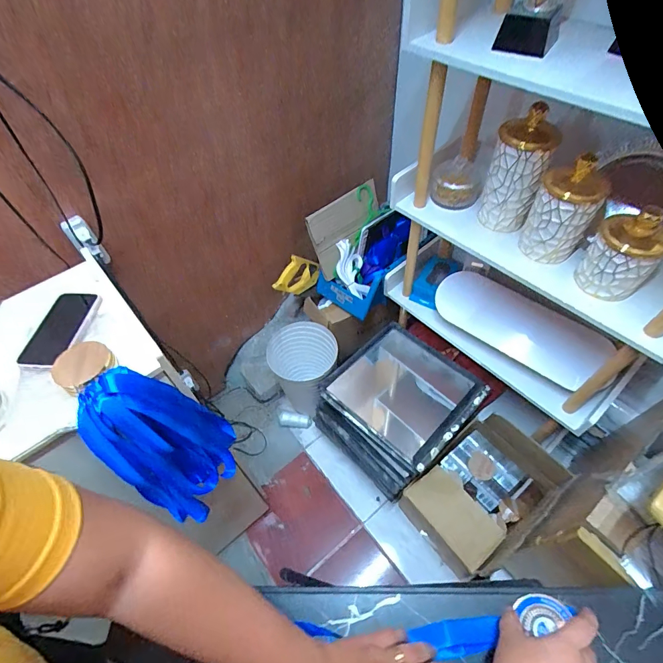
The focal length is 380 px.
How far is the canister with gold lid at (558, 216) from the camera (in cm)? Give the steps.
Edge pixels: (595, 154), (531, 260)
True size ≈ 22.2 cm
Size in pixels = √((595 - 531)² + (260 - 154)²) = 124 px
Depth = focal length × true size / size in pixels = 380 × 22.2 / 124 = 68.0 cm
